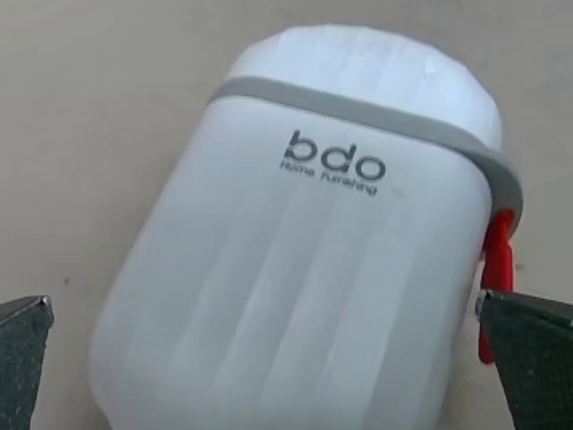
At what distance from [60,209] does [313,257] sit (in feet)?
0.271

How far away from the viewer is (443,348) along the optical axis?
110 millimetres

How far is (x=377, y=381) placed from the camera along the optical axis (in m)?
0.101

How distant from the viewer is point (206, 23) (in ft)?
0.700

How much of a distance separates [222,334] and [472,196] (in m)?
0.056

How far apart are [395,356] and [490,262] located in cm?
3.9

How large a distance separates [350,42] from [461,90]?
0.086 ft

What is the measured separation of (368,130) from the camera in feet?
0.420

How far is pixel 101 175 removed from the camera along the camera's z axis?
0.169 m

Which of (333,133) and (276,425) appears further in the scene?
(333,133)

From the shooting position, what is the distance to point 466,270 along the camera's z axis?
0.391 ft

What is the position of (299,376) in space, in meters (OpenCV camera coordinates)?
(0.002, 0.025, 0.098)

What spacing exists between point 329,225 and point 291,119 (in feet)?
0.087

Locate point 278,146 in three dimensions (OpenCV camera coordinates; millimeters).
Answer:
(-2, -13, 125)

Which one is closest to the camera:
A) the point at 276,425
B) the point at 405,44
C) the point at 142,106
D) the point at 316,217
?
the point at 276,425

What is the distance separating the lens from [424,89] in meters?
0.136

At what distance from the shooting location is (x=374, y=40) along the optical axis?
0.146 meters

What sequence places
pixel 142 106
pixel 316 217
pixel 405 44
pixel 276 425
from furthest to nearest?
pixel 142 106 > pixel 405 44 > pixel 316 217 > pixel 276 425

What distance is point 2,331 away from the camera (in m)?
0.078

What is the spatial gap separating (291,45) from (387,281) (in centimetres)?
6.2

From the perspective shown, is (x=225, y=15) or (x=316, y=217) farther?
(x=225, y=15)

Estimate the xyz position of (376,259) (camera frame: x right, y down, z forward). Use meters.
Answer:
(0.015, 0.008, 0.111)

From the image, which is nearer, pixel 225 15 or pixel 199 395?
pixel 199 395
